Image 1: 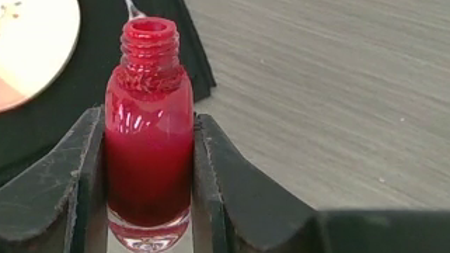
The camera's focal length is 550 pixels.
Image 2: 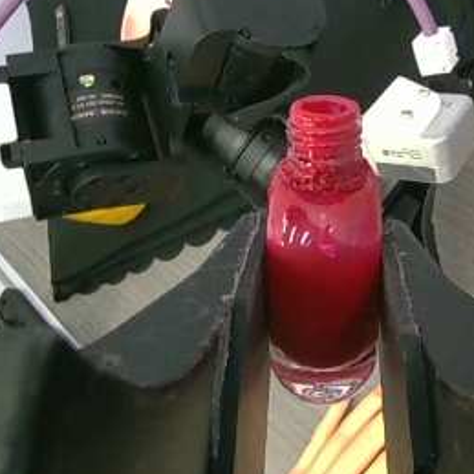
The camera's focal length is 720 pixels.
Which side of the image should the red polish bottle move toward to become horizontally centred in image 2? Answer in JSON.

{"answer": "left"}

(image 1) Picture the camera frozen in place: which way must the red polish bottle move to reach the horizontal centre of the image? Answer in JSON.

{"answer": "right"}

